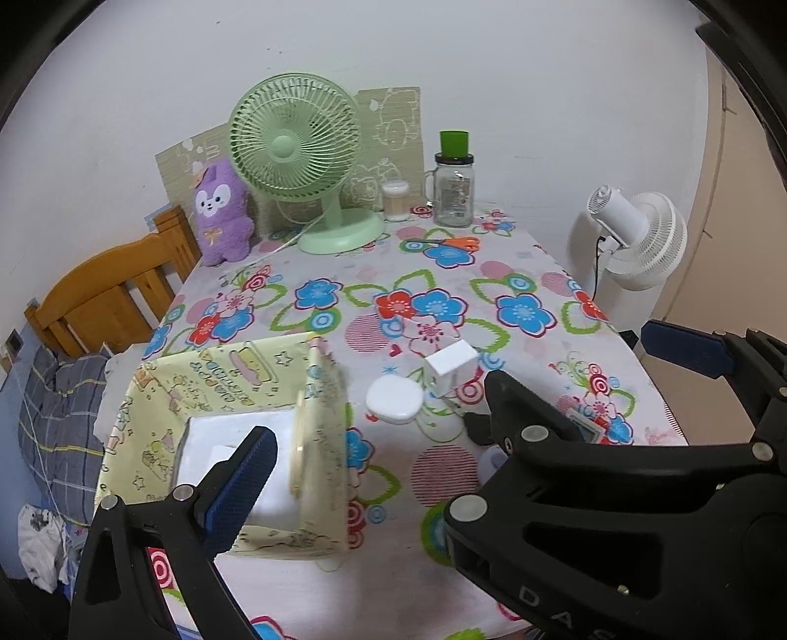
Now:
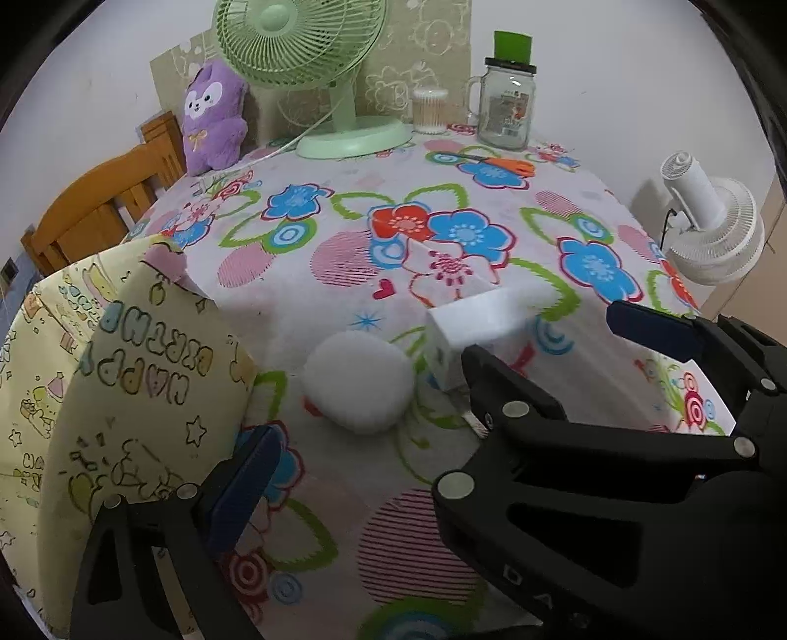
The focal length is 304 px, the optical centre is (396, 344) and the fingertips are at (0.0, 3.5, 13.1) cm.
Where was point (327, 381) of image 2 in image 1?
[380, 401]
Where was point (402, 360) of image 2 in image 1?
[415, 385]
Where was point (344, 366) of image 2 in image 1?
[387, 393]
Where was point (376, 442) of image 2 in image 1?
[408, 426]
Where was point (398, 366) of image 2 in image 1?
[414, 388]
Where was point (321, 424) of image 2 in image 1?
[379, 424]
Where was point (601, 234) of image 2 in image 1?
[527, 286]
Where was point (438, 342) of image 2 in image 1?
[432, 373]
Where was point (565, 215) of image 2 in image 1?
[501, 279]
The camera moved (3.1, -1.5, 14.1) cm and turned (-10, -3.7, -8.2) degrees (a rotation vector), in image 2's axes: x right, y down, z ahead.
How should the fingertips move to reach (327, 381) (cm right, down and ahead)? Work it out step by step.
In image 1: (380, 401)
Lens distortion: small
Corrected for the turn = (380, 401) rotated by (10, 3.7, 8.2) degrees = (396, 346)
Shift in x = 396 - 327 = 69 px
Pixels from centre = 396 - 396 = 0 px
Depth = (focal length * move right - pixels from centre * move ahead) / shift = (304 * 3.1 - 0 * 14.1) / 69 = (942.4 - 0) / 69 = 942.4 / 69 = 13.7 cm
Right of the camera = (x - centre x) * depth / focal length = (327 - 396) * 13.7 / 304 = -3.1 cm
Down from the camera = (y - centre y) * depth / focal length = (381 - 344) * 13.7 / 304 = 1.7 cm
From the fingertips = (right, down, depth) - fingertips = (-3.1, 1.7, 13.7) - (0.0, 3.5, 13.1) = (-3.1, -1.8, 0.6) cm
If I closed now, would that point be between the fingertips? maybe
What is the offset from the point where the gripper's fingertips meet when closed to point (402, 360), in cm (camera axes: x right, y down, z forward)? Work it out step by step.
In image 1: (415, 385)
Lens distortion: small
Corrected for the turn = (415, 385) rotated by (10, 3.7, 8.2) degrees = (432, 336)
Shift in x = 432 - 402 = 30 px
Pixels from centre = 432 - 396 = 36 px
Depth = (focal length * move right - pixels from centre * move ahead) / shift = (304 * 3.1 - 36 * 14.1) / 30 = (942.4 - 507.6) / 30 = 434.8 / 30 = 14.5 cm
Right of the camera = (x - centre x) * depth / focal length = (402 - 396) * 14.5 / 304 = 0.3 cm
Down from the camera = (y - centre y) * depth / focal length = (360 - 344) * 14.5 / 304 = 0.8 cm
From the fingertips = (right, down, depth) - fingertips = (0.3, 0.8, 14.5) - (0.0, 3.5, 13.1) = (0.3, -2.7, 1.4) cm
If I closed now, would that point be between the fingertips? no
